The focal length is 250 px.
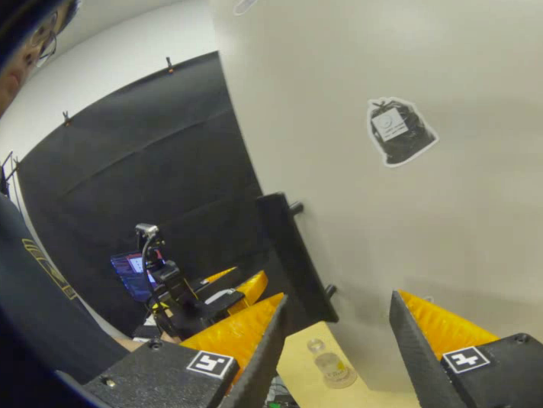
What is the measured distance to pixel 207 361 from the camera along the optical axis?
0.067 m

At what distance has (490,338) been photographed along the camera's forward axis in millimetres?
54

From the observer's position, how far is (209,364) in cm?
6.6

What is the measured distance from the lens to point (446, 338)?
67mm

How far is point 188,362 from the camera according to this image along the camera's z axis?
6.6 cm

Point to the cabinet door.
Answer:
(452, 173)

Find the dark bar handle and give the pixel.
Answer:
(297, 260)

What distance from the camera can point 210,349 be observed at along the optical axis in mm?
81

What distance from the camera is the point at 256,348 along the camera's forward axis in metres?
0.084
